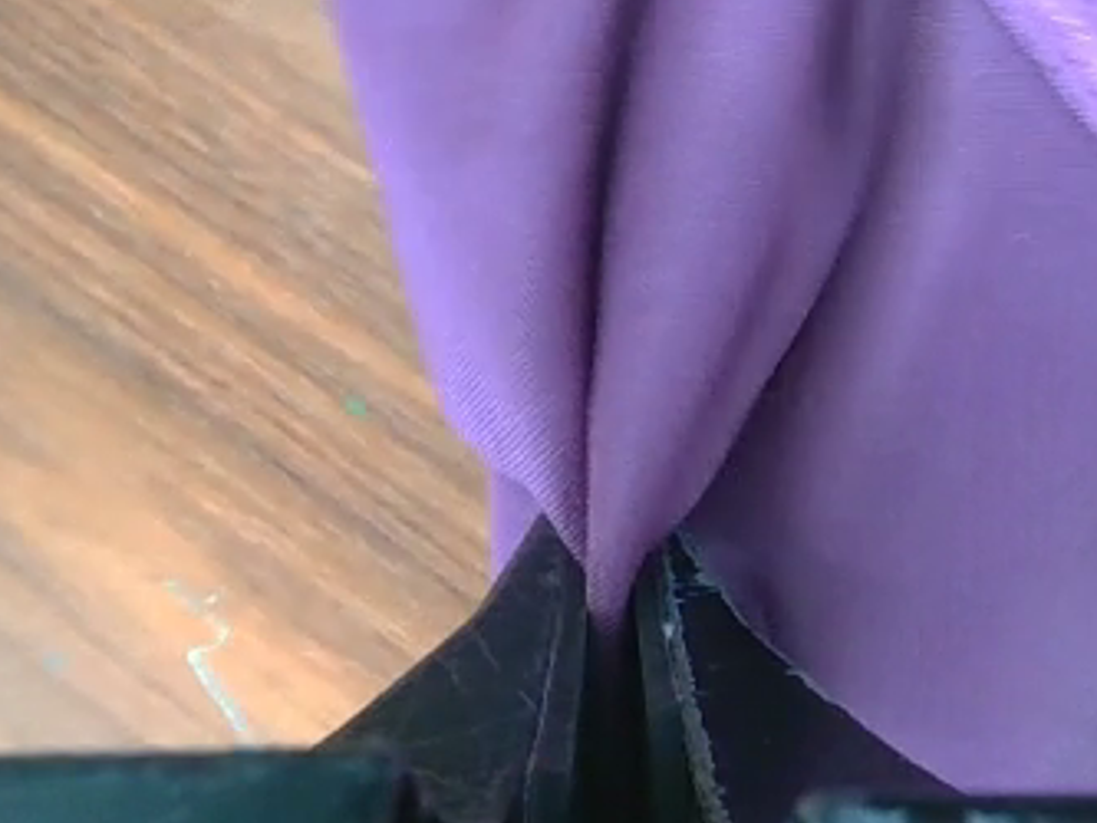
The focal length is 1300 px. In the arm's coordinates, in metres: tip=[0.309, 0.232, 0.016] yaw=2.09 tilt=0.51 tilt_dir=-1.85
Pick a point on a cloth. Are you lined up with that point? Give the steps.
Cloth: pixel (1016, 133)
Going straight down, the gripper lands at: (637, 507)
Gap right in the image ≈ 0.036 m
Gap up in the image ≈ 0.052 m
Image right, in the arm's axes = (cos(yaw), sin(yaw)) = (cos(2.09), sin(2.09)) = (-0.496, 0.868)
Image up, in the arm's axes = (-sin(yaw), cos(yaw)) = (-0.868, -0.496)
Move = gap right × image right + gap up × image up = 0.036 × (-0.496, 0.868) + 0.052 × (-0.868, -0.496) = (-0.063, 0.005) m
Target = tip + move = (0.309, 0.232) + (-0.063, 0.005) = (0.246, 0.237) m
Distance to move = √((-0.063)² + 0.005²) = 0.063 m
Lined up (within 0.02 m)? 0.063 ≥ 0.02, so no
